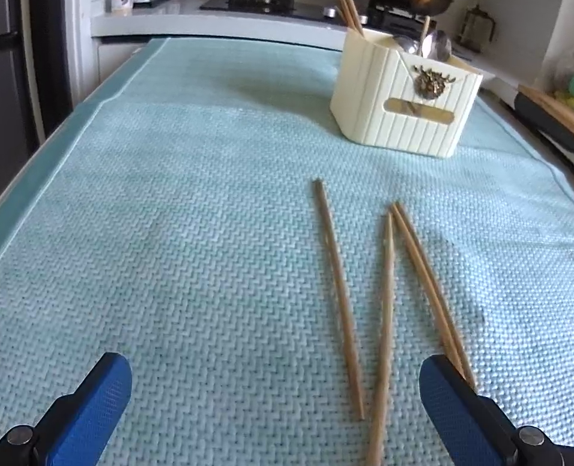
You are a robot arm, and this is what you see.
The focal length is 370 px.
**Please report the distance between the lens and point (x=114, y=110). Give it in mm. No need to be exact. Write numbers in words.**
four hundred nine millimetres

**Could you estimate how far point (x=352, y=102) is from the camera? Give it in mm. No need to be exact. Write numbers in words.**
four hundred twenty-one millimetres

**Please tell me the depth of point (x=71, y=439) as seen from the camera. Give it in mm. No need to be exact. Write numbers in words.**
sixty-five millimetres

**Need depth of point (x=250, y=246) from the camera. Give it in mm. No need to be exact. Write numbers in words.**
two hundred seventy-five millimetres

